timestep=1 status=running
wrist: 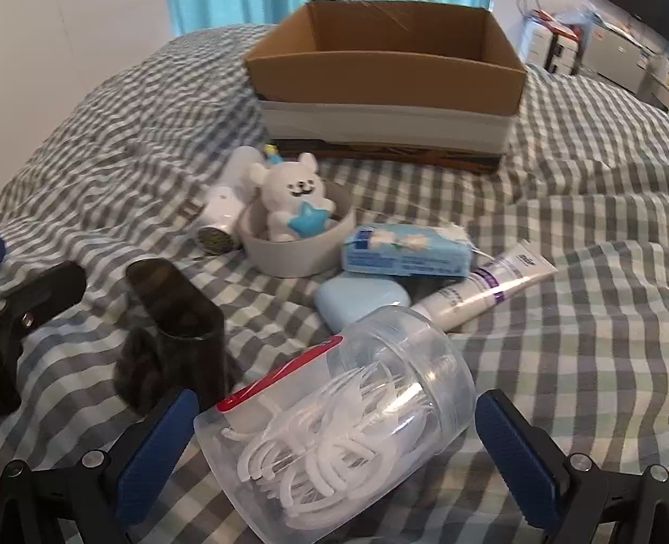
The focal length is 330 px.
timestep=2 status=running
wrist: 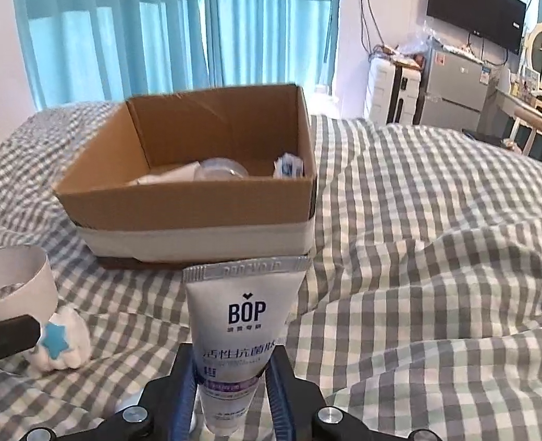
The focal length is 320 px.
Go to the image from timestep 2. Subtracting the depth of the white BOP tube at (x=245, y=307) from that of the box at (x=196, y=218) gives 16.4 centimetres.
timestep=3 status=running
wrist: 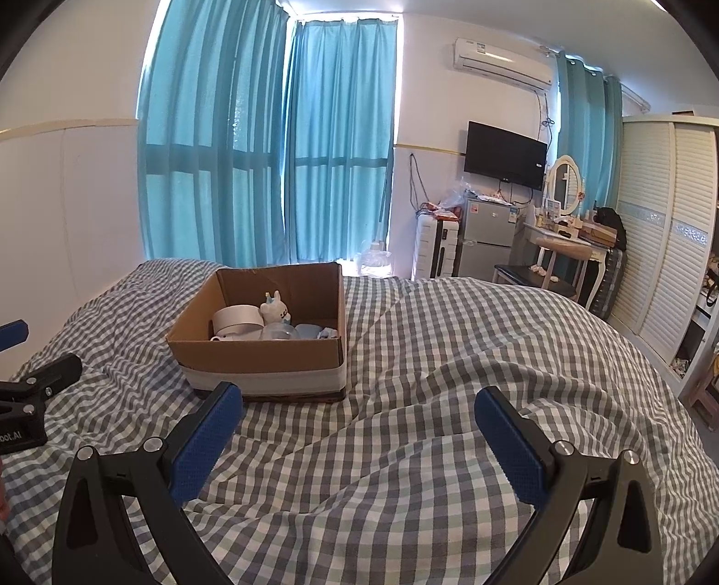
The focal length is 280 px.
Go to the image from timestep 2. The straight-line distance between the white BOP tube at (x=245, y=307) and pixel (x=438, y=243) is 22.5 centimetres.
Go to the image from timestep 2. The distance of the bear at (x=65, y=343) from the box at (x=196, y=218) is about 14.6 centimetres.
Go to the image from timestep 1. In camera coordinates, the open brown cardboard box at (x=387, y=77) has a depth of 21.3 centimetres.
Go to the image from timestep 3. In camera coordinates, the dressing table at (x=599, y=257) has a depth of 172.7 centimetres.
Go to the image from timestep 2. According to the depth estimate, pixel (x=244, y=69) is 224.2 centimetres from the camera.
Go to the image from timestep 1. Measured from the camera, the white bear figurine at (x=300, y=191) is 22.2 centimetres away.
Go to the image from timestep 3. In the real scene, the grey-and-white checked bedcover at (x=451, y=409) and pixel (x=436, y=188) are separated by 220.9 centimetres, point to point.
